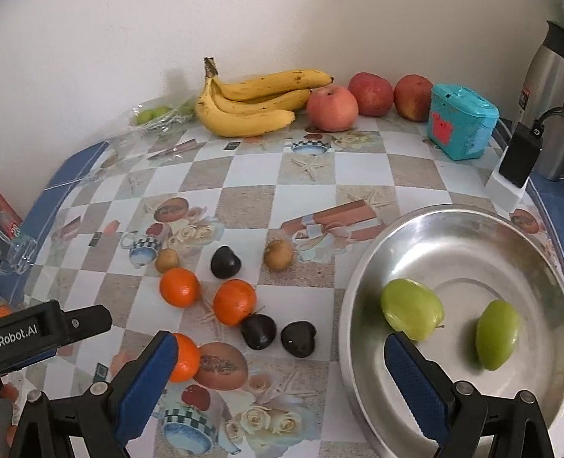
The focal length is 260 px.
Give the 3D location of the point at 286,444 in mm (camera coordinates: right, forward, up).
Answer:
(3, 135, -149)

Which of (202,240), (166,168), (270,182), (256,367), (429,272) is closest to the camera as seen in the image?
(256,367)

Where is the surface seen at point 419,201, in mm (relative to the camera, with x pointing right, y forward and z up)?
(146, 248, 33)

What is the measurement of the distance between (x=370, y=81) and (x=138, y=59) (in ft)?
1.497

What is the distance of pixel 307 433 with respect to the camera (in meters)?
0.138

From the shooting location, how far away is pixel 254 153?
338mm

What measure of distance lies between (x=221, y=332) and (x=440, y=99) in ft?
1.174

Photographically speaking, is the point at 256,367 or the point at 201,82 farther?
the point at 201,82

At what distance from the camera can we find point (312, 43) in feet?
1.194

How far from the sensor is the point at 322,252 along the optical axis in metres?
0.230

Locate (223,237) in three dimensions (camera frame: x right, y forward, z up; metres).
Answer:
(-0.060, 0.260, -0.008)

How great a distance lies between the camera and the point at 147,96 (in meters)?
0.467

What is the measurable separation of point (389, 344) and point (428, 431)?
0.046 meters

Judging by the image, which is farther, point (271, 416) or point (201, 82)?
point (201, 82)

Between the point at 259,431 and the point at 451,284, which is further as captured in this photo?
the point at 451,284

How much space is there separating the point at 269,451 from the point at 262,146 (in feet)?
1.132

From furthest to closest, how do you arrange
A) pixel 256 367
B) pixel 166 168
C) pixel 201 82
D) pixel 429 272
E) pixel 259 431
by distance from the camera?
pixel 201 82
pixel 166 168
pixel 429 272
pixel 256 367
pixel 259 431

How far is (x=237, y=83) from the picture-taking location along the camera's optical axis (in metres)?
0.372

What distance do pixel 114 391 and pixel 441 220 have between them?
0.819 feet

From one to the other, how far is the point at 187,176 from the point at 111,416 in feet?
1.072

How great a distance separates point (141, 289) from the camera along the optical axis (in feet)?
0.780

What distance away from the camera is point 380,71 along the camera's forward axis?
0.377 m

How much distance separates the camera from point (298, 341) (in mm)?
167
